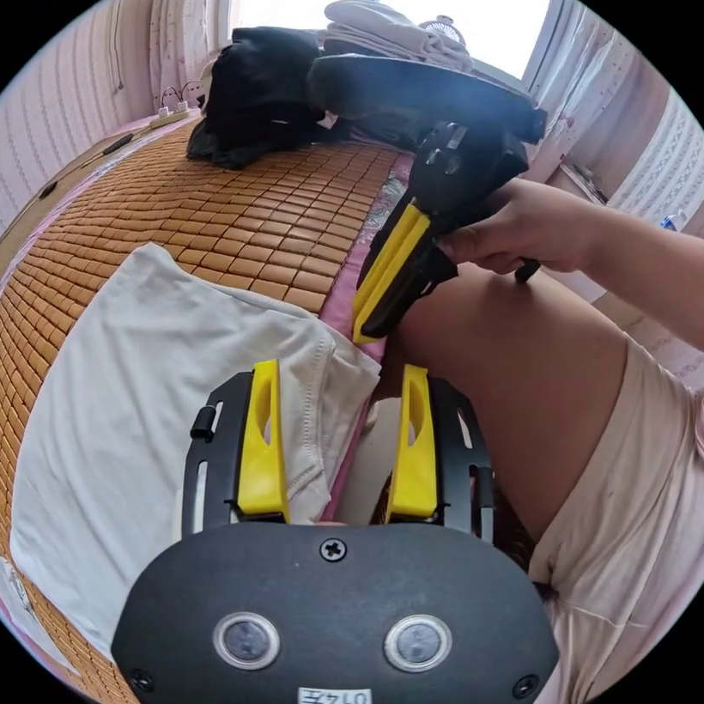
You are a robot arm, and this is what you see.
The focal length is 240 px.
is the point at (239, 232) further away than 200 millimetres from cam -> yep
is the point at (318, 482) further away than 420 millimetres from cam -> nope
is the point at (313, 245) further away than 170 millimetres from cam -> yep
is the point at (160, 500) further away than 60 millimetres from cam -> yep
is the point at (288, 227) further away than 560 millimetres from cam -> nope
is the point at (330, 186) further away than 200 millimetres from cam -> yep
